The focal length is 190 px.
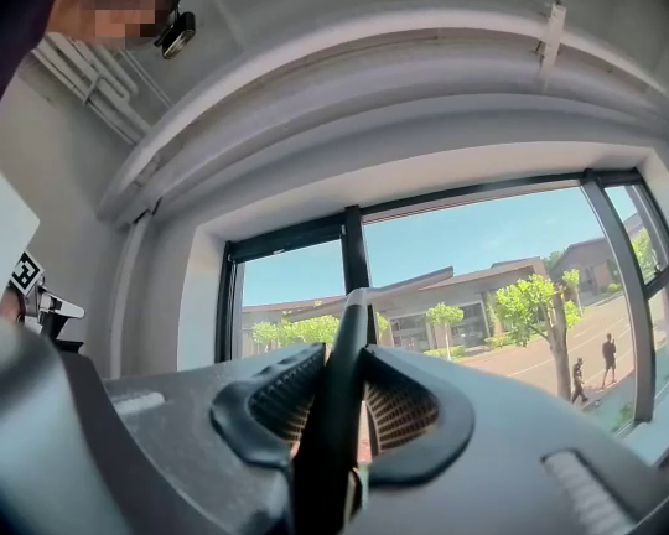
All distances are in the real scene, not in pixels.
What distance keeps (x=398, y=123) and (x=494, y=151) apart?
1.345ft

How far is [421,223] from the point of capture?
2.767ft

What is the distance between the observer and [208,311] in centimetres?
100.4

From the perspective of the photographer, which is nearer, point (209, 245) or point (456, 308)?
point (456, 308)

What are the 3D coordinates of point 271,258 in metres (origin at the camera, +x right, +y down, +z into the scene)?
(-0.382, -0.055, 1.124)

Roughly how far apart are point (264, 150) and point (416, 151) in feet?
2.140

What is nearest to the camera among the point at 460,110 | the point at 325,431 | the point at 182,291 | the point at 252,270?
the point at 325,431

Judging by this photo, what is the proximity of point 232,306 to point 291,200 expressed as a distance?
0.752m

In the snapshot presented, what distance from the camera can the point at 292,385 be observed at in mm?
80

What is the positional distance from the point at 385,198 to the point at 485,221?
1.649 feet

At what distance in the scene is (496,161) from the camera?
22.55 inches

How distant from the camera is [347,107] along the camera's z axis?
577 mm

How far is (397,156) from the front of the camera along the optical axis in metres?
0.601

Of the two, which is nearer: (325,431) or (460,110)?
(325,431)

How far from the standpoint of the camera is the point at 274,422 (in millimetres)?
67

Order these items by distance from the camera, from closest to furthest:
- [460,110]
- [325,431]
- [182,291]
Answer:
[325,431], [460,110], [182,291]

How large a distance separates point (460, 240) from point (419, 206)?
25.4 cm

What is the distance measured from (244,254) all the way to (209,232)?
25.3 centimetres

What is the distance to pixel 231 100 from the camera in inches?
20.25

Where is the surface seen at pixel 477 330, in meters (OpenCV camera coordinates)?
(0.620, 0.281, 0.679)

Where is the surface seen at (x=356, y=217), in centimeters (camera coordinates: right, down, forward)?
(10.0, -23.4, 85.3)

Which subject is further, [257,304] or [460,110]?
[257,304]

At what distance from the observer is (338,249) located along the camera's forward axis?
968 millimetres
